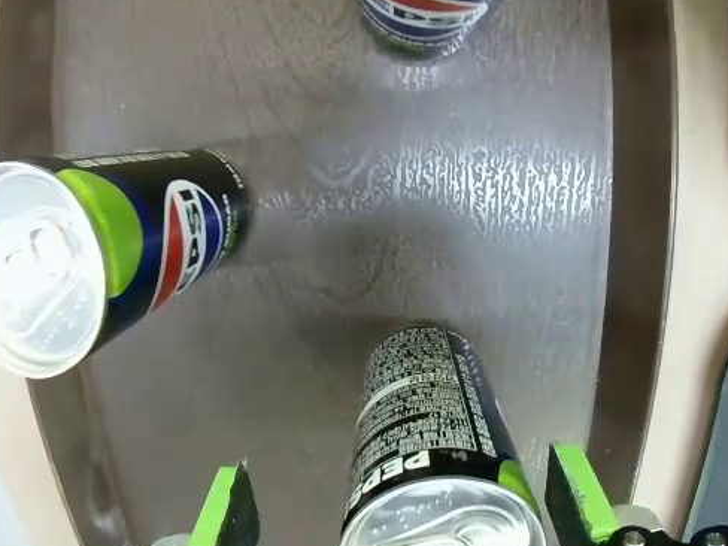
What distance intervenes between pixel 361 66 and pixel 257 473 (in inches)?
7.64

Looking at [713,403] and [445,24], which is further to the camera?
[713,403]

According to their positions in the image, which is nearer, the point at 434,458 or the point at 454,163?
the point at 434,458

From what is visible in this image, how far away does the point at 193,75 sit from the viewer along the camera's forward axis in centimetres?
21.0

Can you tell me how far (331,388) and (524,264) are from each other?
3.94 inches

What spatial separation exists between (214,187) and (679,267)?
19.9cm

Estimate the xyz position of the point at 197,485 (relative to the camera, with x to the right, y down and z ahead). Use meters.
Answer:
(-0.087, 0.109, 0.256)

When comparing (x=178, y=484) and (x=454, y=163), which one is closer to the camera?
(x=454, y=163)

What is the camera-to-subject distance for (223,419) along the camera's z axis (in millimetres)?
246

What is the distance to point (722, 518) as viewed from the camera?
0.806 ft

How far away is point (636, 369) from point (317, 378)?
14.1cm

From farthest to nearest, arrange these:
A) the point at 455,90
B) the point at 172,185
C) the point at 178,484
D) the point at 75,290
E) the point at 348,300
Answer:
the point at 178,484 → the point at 348,300 → the point at 455,90 → the point at 172,185 → the point at 75,290

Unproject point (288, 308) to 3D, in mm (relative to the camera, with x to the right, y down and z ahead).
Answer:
(-32, 15, 230)

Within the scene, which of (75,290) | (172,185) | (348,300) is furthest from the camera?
(348,300)

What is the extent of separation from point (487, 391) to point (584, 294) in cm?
7.8

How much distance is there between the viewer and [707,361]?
0.741 feet

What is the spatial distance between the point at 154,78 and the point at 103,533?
24.2cm

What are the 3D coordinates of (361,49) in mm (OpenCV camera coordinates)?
(-1, -89, 205)

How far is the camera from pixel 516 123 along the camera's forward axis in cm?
20.7

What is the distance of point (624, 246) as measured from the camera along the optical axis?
0.210 m

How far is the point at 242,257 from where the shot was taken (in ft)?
0.743

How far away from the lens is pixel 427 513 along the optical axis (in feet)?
0.372

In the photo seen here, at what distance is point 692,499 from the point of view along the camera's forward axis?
0.243 meters
